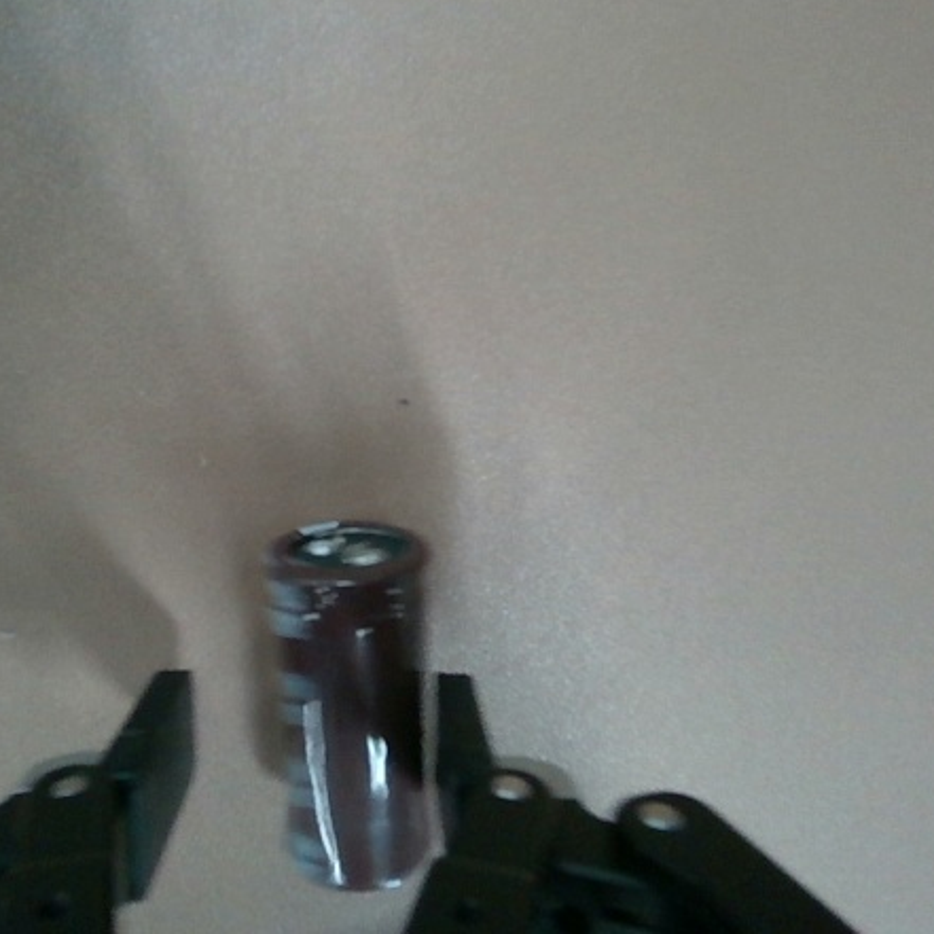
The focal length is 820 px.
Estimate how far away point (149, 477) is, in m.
0.155
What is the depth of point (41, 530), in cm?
15.5
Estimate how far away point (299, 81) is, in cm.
14.3
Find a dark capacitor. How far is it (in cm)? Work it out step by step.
Pixel: (350, 702)
Edge pixels: (345, 521), (353, 890)
Size in pixels = sqrt((353 - 345)**2 + (890 - 521)**2) = 369 px
Real size ~ 6.4 cm
Distance = focal length * real size / size in pixels = 820 * 6.4 / 369 = 14.2 cm
